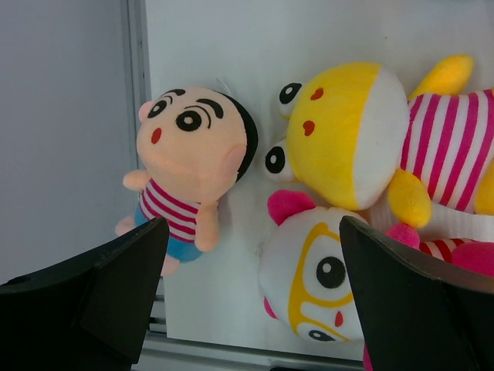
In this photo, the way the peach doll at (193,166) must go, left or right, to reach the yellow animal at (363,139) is right.
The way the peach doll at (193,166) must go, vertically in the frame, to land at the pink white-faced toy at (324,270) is down.
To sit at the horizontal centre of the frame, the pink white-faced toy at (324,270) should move left.
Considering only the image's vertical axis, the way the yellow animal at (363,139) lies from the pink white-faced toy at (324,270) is up.
